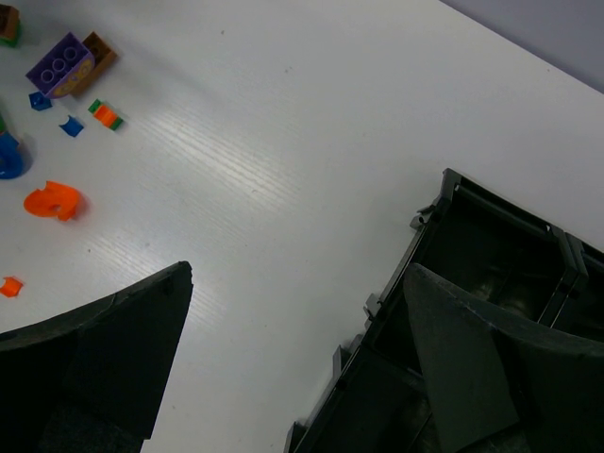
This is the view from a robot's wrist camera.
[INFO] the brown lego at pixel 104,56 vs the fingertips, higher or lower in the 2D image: Higher.
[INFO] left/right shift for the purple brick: 0.240 m left.
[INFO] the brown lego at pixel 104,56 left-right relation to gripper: Left.
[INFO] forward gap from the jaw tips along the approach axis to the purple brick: 0.277 m.
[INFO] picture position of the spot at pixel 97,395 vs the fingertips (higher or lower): Lower.
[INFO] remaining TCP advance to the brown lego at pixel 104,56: 0.298 m.
